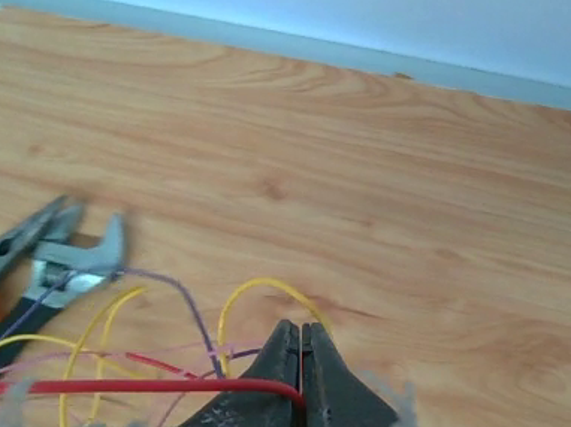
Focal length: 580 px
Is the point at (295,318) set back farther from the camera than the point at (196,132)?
nope
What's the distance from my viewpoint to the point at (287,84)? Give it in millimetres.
358 millimetres
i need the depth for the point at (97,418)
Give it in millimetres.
300 millimetres
